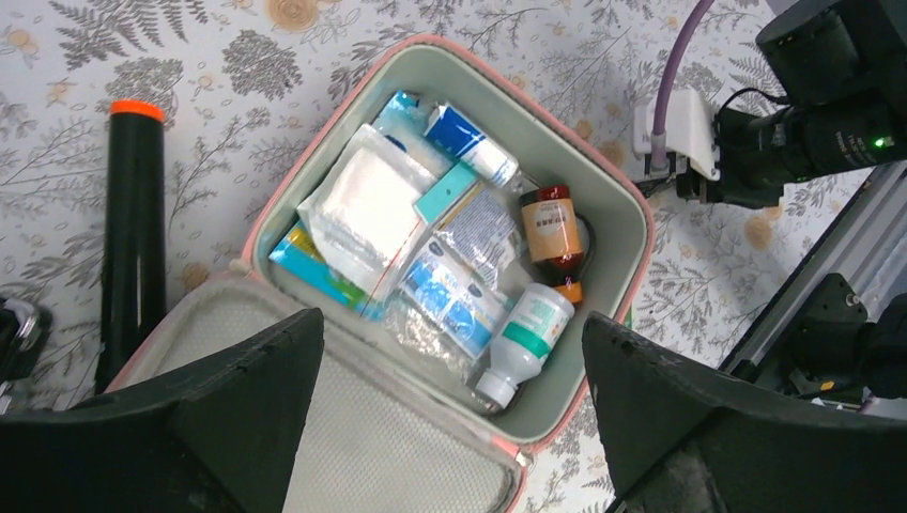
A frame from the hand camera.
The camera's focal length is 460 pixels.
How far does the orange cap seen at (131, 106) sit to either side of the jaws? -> 22.6 cm to the left.
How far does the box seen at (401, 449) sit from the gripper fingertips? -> 18.1 cm.
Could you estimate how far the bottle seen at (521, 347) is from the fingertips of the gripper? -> 22.2 cm.
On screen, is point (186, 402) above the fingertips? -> No.
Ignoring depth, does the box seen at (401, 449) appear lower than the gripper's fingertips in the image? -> Yes.
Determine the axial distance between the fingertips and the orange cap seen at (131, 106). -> 20.7 cm.
